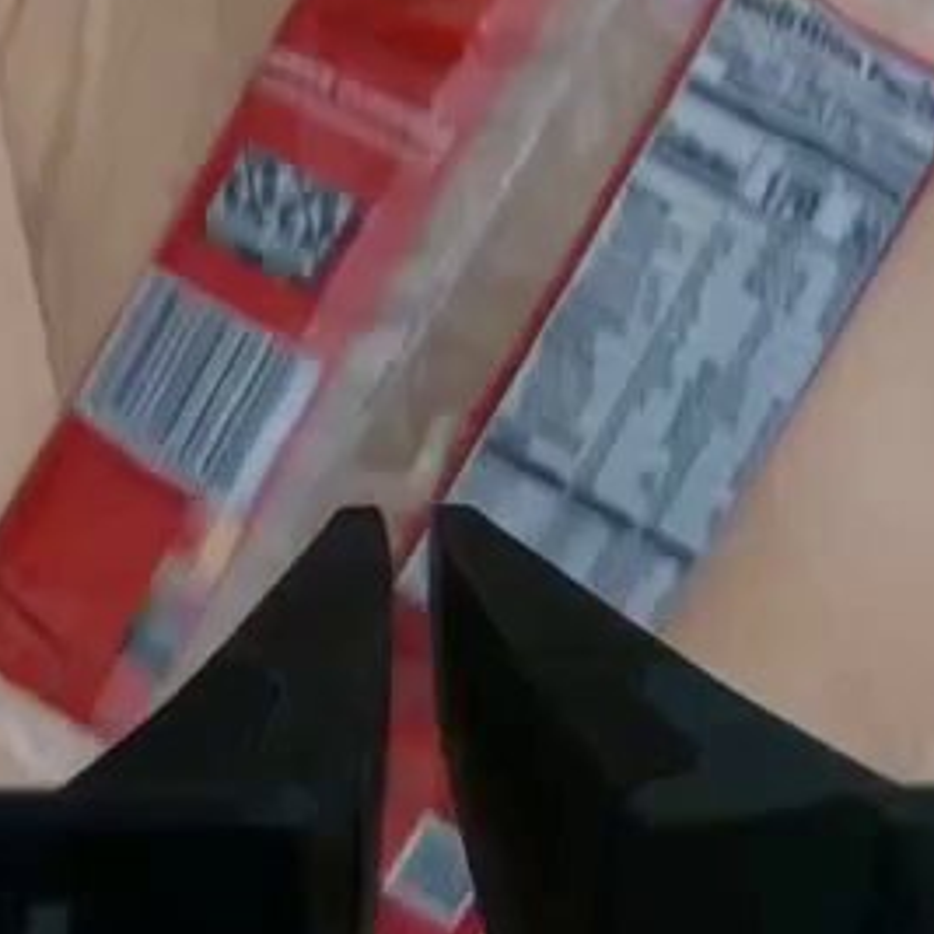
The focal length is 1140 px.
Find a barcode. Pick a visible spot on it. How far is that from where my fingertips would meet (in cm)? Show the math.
Where the fingertips would meet: pixel (425, 544), depth ≈ 10.9 cm
Barcode: pixel (197, 393), depth ≈ 19.4 cm
Forward = object depth − fingertip depth = 19.4 − 10.9 = 8.5 cm
Right of the fingertips ≈ -3.1 cm
Down from the fingertips ≈ -1.1 cm
Total distance = √(forward² + right² + down²) = √(8.5² + (-3.1)² + (-1.1)²) = 9.1 cm
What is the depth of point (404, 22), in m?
0.190
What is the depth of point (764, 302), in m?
0.177
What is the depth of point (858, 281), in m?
0.176
